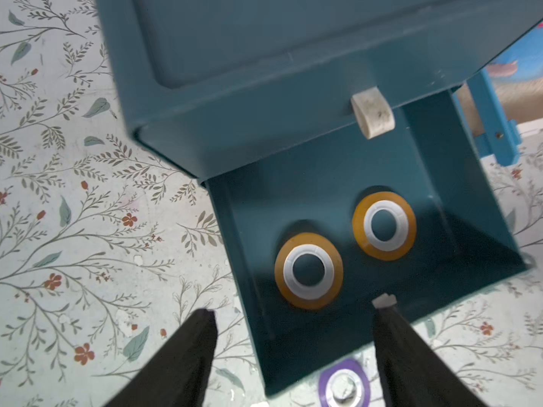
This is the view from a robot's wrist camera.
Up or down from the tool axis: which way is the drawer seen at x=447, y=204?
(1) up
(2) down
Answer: 2
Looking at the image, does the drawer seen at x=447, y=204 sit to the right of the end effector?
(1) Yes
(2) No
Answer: 1
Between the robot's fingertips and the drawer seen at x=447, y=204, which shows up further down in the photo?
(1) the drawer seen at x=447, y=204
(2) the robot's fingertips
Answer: 2
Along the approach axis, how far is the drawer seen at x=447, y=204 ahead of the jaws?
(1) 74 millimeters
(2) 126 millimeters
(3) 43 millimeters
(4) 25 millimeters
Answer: 2
